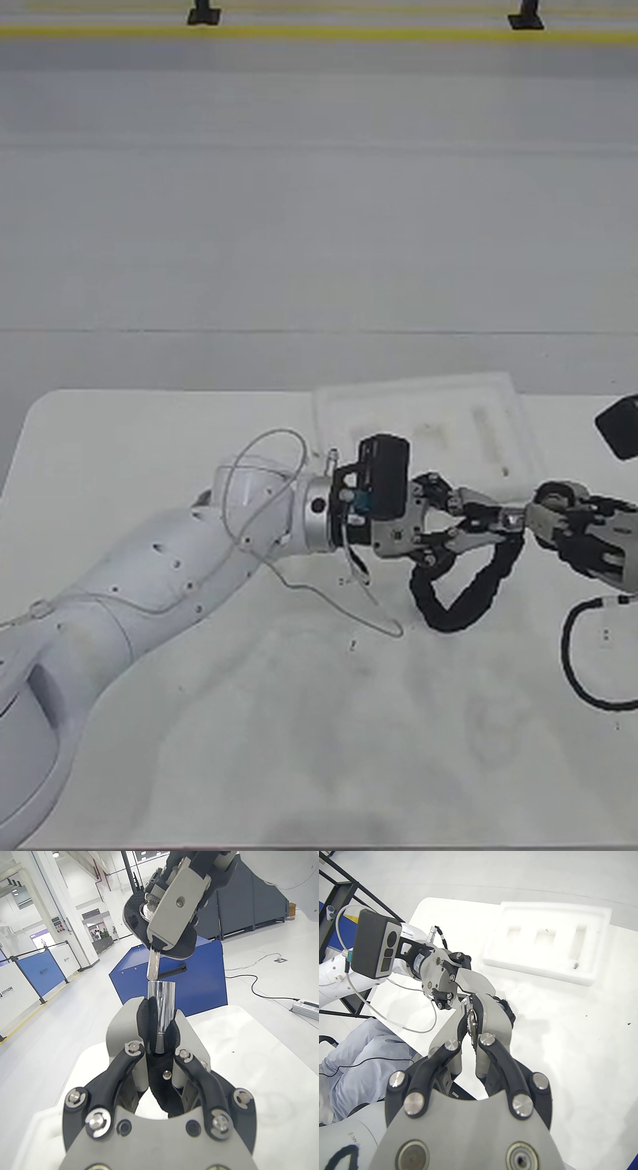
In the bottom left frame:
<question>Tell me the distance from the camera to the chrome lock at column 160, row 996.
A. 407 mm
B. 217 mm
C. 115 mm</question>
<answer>C</answer>
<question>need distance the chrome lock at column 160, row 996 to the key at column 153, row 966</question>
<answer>22 mm</answer>
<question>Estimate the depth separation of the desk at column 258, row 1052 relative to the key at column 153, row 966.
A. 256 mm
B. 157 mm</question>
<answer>A</answer>
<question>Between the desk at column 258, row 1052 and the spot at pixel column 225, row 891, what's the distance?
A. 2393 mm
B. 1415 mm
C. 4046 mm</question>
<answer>C</answer>
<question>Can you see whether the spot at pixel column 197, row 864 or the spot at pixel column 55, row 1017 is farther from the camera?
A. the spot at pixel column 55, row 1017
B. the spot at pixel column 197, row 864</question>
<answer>A</answer>
